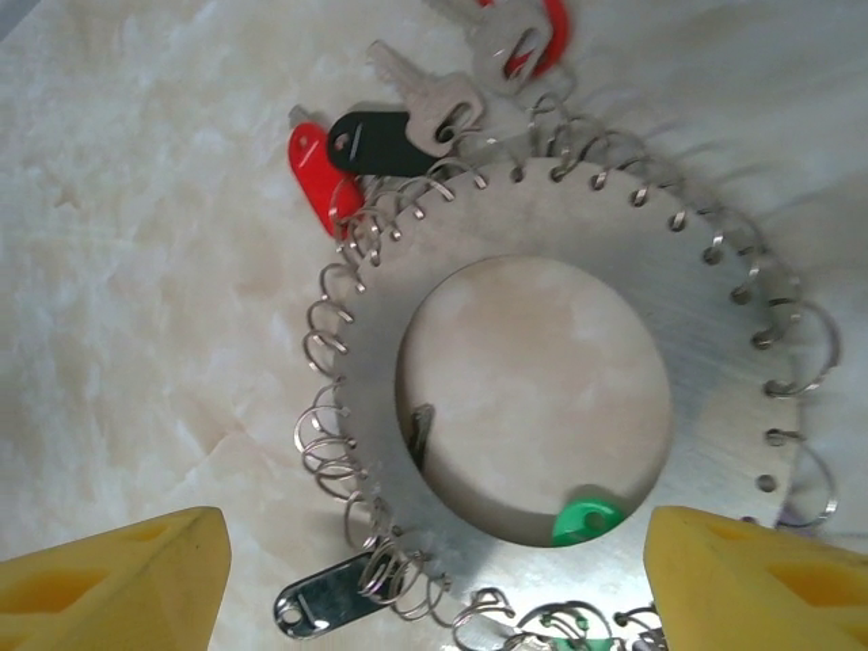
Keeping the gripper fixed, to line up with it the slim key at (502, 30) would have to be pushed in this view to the left.
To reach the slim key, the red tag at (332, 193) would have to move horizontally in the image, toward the right.
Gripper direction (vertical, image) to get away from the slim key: down.
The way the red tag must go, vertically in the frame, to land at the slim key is up.
